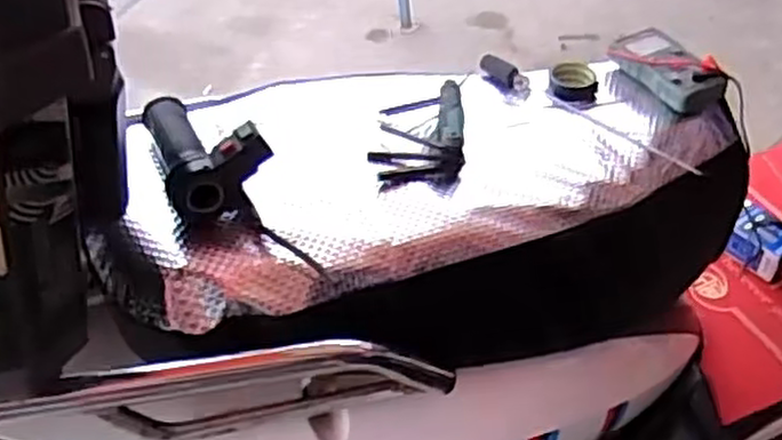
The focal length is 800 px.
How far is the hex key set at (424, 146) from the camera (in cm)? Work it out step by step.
Edge pixels: (449, 78), (449, 186)
True size ≈ 9.5 cm
Size in pixels = 186 - 78 = 108 px
Distance from the camera = focal length × true size / size in pixels = 800 × 9.5 / 108 = 70.4 cm
